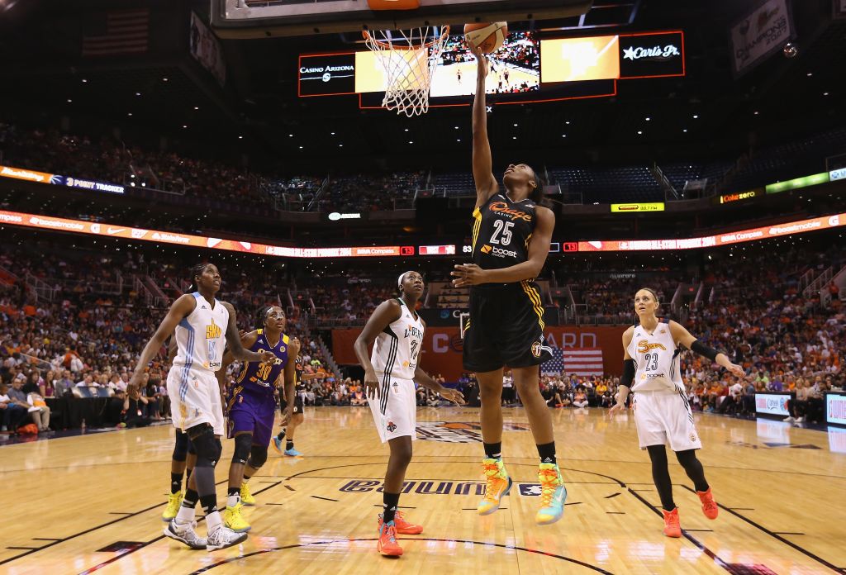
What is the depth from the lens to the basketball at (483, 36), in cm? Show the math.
Edges: (464, 35), (507, 35)
Real span across the view: about 33.2 cm
Apparent span = 507 - 464 = 43 px
Focal length: about 620 px
Distance = focal length * real span / apparent span = 620 * 33.2 / 43 = 478.7 cm
